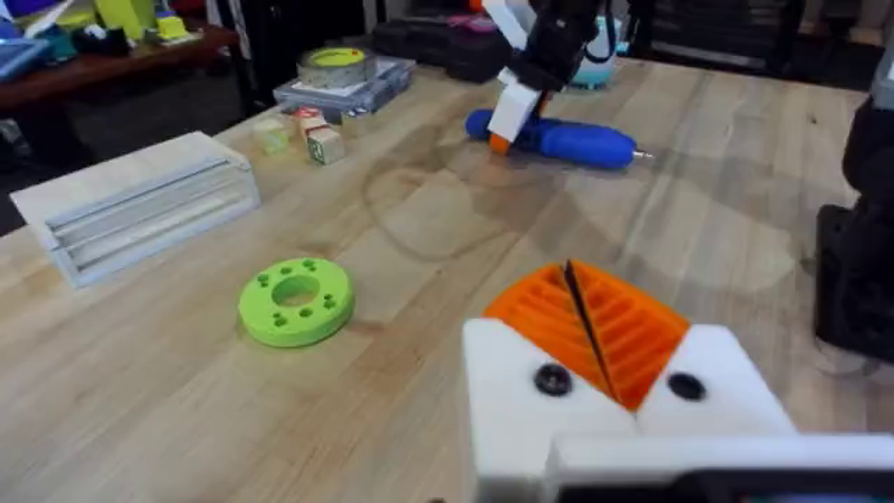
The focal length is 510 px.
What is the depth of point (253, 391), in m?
0.35
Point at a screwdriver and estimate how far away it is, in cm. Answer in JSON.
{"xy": [588, 144], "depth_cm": 56.6}
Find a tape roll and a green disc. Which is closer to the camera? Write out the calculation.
Tape roll: at (333, 67), depth ~ 69.6 cm
Green disc: at (296, 299), depth ~ 41.9 cm
Depths: 41.9 < 69.6
Closer to the camera: green disc
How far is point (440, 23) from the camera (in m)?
0.85
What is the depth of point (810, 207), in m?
0.52
